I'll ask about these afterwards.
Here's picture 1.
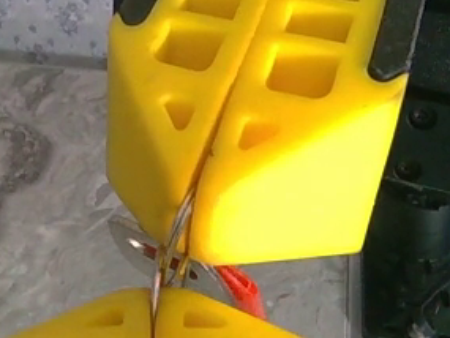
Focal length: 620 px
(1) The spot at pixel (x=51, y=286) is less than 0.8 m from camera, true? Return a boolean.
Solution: True
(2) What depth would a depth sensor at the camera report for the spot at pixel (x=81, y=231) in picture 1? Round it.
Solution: 0.53 m
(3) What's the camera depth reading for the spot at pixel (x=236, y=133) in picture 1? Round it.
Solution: 0.09 m
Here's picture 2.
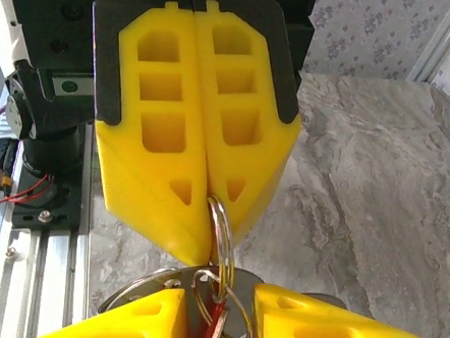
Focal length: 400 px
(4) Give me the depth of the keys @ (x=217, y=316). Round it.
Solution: 0.09 m
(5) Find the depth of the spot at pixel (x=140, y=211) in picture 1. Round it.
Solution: 0.10 m
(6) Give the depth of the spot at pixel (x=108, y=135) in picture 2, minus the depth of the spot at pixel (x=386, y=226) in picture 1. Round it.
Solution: -0.39 m
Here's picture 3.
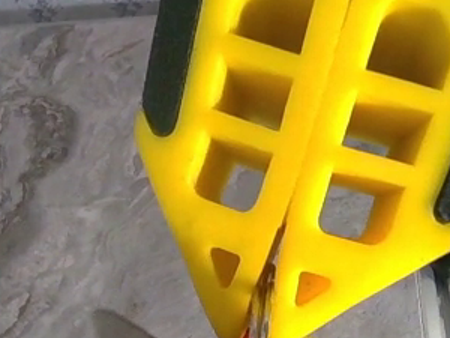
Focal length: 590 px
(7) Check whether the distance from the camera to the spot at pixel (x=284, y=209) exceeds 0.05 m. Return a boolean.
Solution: True
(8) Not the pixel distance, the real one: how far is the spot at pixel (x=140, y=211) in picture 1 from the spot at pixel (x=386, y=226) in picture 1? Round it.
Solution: 0.40 m
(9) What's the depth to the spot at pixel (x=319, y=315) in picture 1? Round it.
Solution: 0.47 m
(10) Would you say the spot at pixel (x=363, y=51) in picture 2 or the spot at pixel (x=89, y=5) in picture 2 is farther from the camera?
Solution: The spot at pixel (x=363, y=51) in picture 2
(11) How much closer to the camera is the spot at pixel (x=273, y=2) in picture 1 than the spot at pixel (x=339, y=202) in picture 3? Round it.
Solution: 0.33 m
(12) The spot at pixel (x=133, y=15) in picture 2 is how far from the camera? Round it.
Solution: 0.10 m
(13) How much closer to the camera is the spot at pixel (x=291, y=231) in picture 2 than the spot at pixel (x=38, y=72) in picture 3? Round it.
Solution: 0.12 m
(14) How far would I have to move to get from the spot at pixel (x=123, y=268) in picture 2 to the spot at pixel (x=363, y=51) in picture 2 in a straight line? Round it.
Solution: 0.70 m
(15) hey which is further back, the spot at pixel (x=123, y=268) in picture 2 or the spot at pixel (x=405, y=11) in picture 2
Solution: The spot at pixel (x=405, y=11) in picture 2
